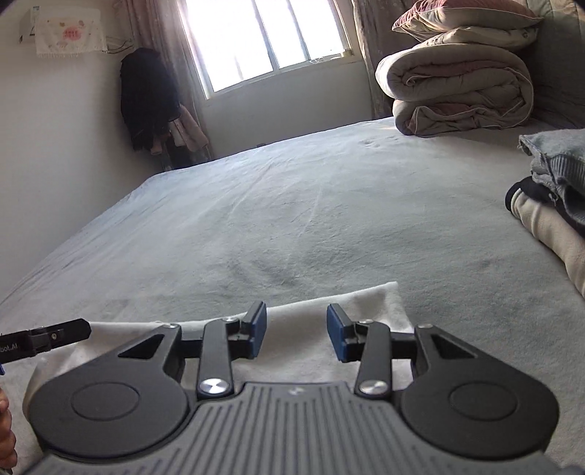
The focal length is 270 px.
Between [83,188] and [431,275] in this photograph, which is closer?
[431,275]

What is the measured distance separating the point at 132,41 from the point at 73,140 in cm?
126.8

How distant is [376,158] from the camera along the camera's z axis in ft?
1.918

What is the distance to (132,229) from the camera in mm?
679

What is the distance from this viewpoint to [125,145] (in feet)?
6.352

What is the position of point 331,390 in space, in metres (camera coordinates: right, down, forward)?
(0.008, 0.033, 0.055)

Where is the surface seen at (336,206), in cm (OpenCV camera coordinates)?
(6.4, -5.6, 41.1)

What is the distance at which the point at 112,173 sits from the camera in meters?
1.791

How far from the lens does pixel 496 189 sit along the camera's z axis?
310 millimetres

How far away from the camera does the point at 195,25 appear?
187.6 cm

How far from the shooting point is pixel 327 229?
1.166 ft

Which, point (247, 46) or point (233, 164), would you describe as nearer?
point (233, 164)

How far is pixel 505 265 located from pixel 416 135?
0.620 m

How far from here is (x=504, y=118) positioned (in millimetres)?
556

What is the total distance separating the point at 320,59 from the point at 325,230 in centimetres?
221.0

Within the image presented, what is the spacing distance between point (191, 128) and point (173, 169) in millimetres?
429

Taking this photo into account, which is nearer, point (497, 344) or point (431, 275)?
point (497, 344)
